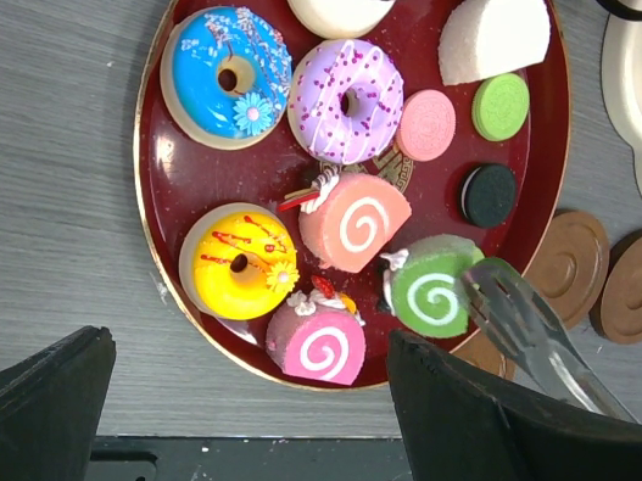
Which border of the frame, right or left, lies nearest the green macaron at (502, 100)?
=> right
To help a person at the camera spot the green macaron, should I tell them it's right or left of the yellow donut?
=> right
